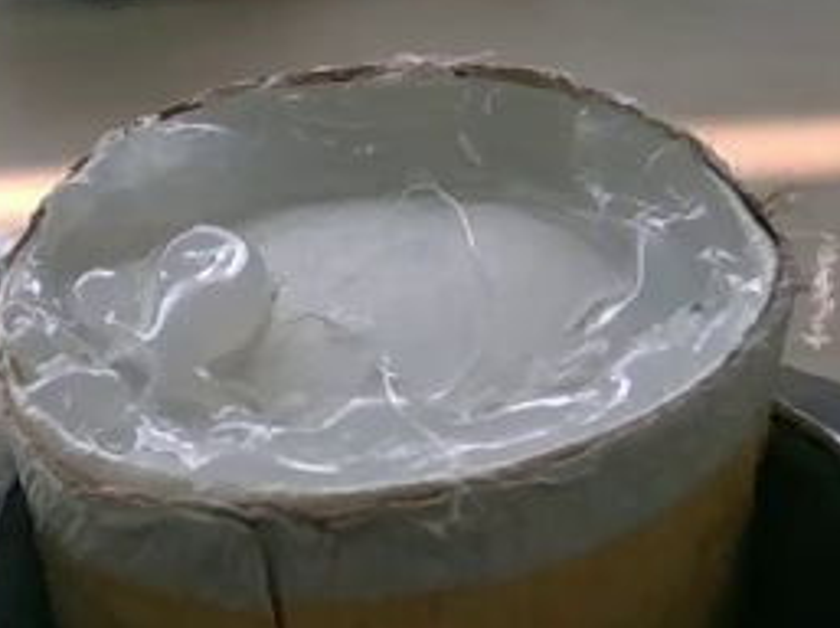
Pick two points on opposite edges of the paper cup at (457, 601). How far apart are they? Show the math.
Real size ≈ 4.0 cm
Opposite edges: (56, 610), (726, 595)
Size in the image = √((726 − 56)² + (610 − 595)²) = 670 px
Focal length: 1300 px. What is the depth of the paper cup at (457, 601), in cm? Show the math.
Depth = focal length × real size ÷ size in the image = 1300 × 4.0 ÷ 670 = 7.8 cm
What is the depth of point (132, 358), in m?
0.08
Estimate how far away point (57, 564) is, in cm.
7.7
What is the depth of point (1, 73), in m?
0.38
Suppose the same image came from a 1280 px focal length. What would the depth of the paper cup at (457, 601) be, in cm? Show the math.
Depth = focal length × real size ÷ size in the image = 1280 × 4.0 ÷ 670 = 7.6 cm
